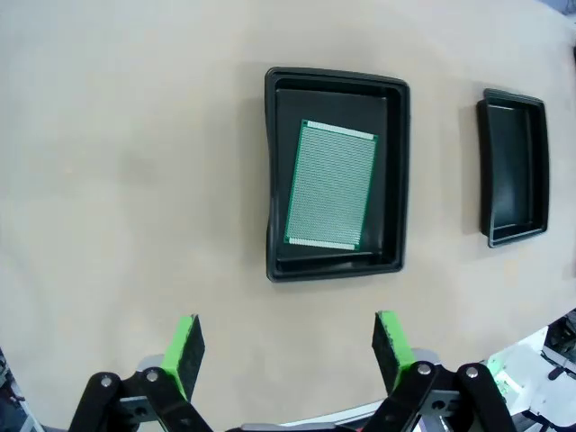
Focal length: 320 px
The longest measurement of the black tray at x=371, y=103 is around 18.9 cm.
